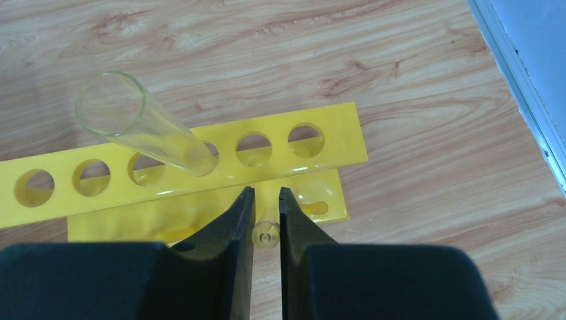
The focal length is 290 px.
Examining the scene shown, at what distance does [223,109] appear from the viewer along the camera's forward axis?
270 millimetres

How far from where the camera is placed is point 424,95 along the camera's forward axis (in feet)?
0.919

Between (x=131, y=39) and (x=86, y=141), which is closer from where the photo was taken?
(x=86, y=141)

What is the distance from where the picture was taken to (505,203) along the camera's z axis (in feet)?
0.860

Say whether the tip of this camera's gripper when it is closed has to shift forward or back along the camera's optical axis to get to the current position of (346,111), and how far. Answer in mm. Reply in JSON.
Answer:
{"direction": "forward", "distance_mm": 28}

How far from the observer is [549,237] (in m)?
0.257

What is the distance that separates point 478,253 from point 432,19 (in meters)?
0.235

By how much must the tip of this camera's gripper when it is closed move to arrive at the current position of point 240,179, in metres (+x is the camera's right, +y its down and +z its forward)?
(-0.017, -0.007, 0.019)

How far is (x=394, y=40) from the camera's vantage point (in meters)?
0.291

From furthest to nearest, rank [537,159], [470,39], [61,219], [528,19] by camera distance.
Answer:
[528,19] → [470,39] → [537,159] → [61,219]

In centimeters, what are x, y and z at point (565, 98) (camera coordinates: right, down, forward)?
(30.1, -6.3, 30.0)

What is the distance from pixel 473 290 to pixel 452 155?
27.8 centimetres

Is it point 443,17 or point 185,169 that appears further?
point 443,17

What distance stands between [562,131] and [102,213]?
455 mm

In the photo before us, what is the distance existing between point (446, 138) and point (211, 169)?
8.88 inches

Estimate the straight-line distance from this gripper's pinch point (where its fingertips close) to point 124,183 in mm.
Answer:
85

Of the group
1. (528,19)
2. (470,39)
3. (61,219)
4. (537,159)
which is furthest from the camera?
(528,19)

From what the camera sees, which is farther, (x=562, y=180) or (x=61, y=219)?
(x=562, y=180)

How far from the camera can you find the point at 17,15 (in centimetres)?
28.1

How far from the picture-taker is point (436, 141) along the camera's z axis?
27.1cm

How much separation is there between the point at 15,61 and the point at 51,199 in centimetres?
20.2

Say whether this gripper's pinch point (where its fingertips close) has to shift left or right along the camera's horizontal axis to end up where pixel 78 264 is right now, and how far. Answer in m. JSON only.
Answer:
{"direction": "left", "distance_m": 0.017}

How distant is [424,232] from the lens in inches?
10.01

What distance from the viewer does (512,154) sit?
0.271 metres

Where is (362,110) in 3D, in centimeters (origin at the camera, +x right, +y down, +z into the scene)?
(7.9, -4.6, 27.5)

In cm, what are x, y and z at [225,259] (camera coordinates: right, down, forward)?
(-1.2, 2.3, 6.5)

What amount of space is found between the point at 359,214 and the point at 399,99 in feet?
0.389
